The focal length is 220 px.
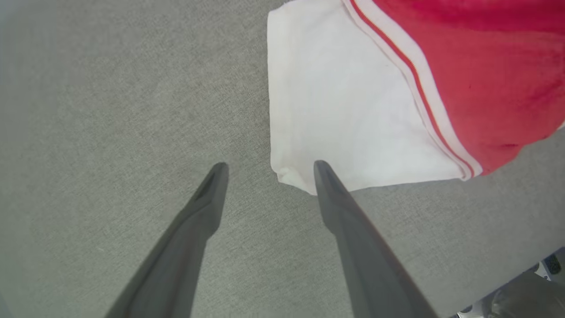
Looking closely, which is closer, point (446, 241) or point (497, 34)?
point (497, 34)

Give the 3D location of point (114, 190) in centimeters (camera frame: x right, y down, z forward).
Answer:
(-14.6, 3.3, 18.4)

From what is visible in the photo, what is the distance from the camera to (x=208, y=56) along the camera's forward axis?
0.171m

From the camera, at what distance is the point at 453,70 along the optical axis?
0.474ft

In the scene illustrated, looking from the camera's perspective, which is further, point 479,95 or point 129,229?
point 129,229

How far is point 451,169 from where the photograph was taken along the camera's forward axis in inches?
6.07

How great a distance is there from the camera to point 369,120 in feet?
0.519

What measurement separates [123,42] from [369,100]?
21.1cm

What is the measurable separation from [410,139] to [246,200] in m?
0.132

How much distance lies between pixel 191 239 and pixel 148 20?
0.645ft

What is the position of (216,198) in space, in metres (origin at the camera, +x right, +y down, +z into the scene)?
(-0.026, 0.019, 0.087)

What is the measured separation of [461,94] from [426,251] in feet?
0.405

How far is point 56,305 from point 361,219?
0.323 m

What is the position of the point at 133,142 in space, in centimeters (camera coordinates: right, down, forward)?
(-12.6, -0.8, 18.0)

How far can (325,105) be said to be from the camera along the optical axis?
0.528ft

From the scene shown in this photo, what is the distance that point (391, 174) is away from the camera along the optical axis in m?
0.161

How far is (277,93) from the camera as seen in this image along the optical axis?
0.165 meters

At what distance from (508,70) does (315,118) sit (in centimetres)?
12.9

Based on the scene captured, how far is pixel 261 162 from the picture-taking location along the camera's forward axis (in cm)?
16.9

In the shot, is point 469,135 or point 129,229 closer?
point 469,135

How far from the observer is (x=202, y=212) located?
7.7cm
